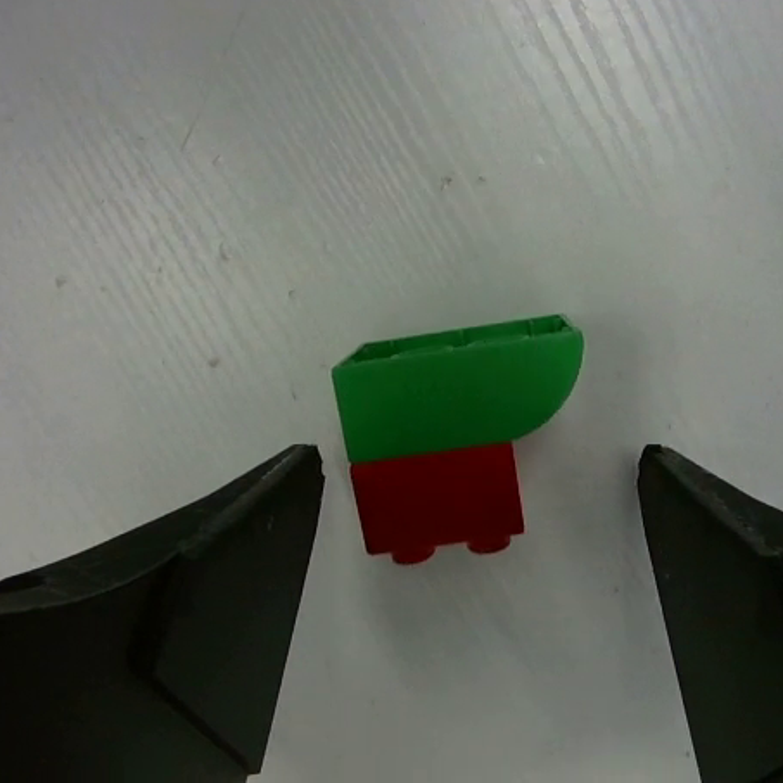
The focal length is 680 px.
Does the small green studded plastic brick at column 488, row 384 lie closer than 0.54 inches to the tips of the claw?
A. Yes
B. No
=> B. No
